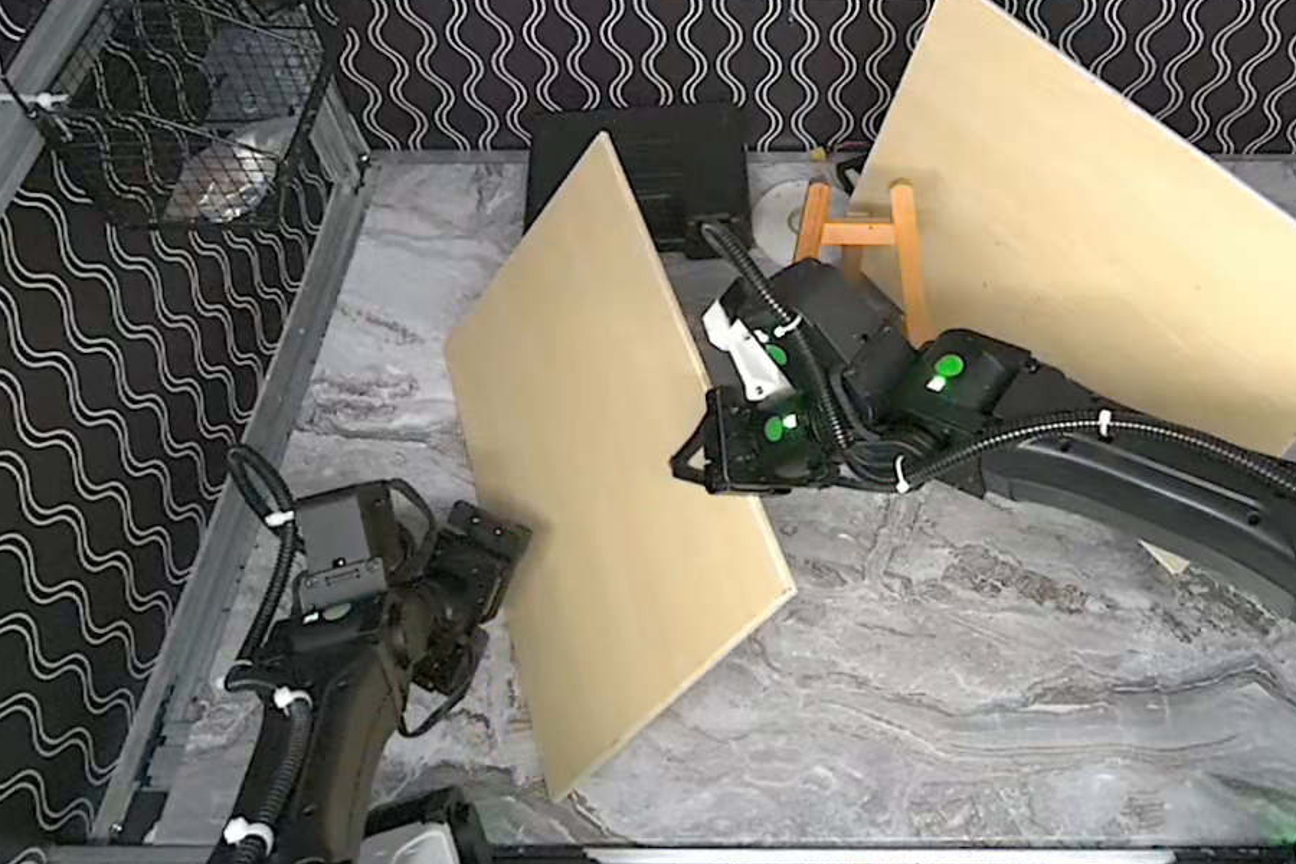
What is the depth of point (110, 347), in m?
0.852
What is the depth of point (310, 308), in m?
1.154
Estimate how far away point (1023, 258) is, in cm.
91.8
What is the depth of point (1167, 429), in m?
0.522
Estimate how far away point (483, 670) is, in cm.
86.8
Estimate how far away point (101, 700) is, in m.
0.840
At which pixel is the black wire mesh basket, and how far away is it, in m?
(203, 71), 0.928 m
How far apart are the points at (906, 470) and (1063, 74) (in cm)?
41.2
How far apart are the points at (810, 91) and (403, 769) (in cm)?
76.7
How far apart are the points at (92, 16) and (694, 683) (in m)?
0.639
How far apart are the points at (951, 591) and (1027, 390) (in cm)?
39.6
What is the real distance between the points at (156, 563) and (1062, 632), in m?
0.773
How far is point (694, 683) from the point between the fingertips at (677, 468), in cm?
14.6
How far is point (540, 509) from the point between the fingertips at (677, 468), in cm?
18.5
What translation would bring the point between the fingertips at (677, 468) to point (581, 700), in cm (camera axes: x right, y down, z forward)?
-8.0, 18.6, 4.8
